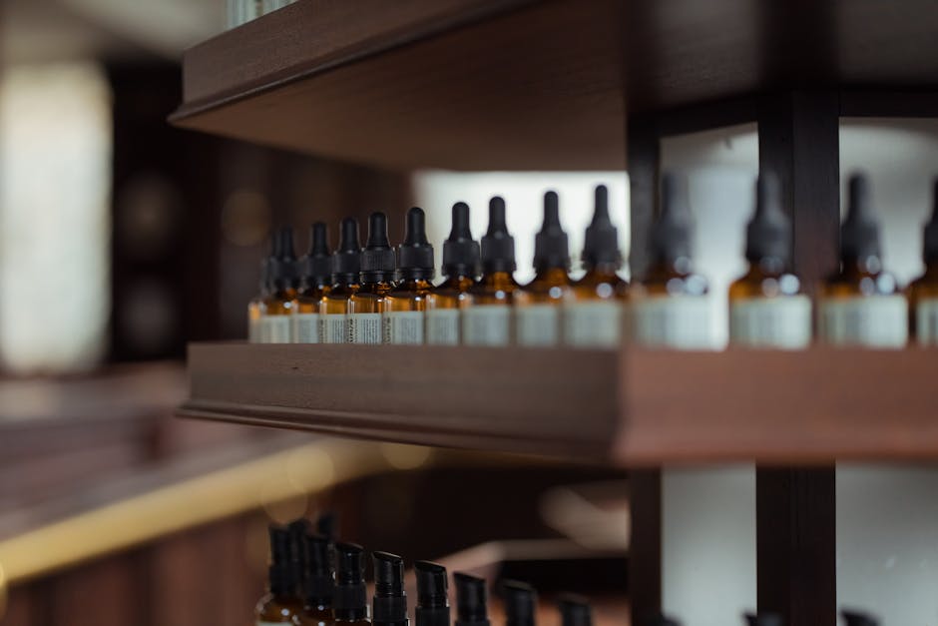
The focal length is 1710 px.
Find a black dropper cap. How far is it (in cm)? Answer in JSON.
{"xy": [768, 224], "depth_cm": 84.0}
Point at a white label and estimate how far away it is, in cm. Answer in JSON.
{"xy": [865, 320], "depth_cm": 83.5}
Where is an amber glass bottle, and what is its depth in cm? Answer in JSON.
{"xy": [769, 282], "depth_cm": 83.7}
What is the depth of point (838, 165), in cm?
105.8
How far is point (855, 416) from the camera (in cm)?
79.9
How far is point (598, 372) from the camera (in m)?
0.78
